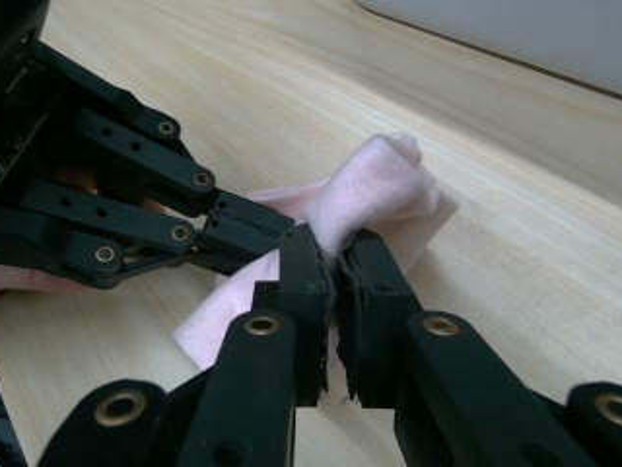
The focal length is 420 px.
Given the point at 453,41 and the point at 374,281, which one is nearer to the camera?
the point at 374,281

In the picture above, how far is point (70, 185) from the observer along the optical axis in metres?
0.144

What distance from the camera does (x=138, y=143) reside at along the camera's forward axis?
5.30 inches

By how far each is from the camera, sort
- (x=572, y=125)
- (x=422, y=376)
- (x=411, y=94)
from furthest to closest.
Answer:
(x=411, y=94), (x=572, y=125), (x=422, y=376)

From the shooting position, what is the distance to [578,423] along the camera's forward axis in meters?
0.057

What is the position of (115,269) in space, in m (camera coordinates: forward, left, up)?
(0.119, 0.056, -0.010)

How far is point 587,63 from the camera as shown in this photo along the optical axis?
165 mm

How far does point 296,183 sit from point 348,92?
0.182 ft

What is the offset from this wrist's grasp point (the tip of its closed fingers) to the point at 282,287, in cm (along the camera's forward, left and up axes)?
(-3.6, 0.9, -0.3)

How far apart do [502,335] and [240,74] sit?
18.4 centimetres

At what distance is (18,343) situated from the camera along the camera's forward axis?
18.7 centimetres

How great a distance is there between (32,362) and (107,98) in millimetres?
127

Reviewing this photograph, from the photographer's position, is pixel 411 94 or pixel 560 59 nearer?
pixel 560 59

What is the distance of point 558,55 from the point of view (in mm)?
171

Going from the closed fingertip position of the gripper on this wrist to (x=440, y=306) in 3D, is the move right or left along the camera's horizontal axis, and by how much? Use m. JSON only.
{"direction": "right", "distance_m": 0.042}

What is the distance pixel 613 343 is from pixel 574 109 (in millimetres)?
93

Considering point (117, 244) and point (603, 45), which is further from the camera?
point (603, 45)

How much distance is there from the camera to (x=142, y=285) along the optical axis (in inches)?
7.30

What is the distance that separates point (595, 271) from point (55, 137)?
180 mm

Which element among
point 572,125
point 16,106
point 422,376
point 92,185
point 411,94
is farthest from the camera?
point 411,94

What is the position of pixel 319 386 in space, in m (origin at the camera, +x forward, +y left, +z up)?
(0.077, -0.001, -0.028)

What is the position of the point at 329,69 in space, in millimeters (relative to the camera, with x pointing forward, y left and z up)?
(218, -9, 85)

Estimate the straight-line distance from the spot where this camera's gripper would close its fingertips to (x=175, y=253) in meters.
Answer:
0.048

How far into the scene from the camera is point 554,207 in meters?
0.158

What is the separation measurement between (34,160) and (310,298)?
0.325 feet

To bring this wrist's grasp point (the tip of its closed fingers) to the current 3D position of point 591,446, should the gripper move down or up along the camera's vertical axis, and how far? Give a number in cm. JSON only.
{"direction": "down", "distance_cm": 2.0}

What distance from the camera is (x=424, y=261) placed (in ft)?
0.525
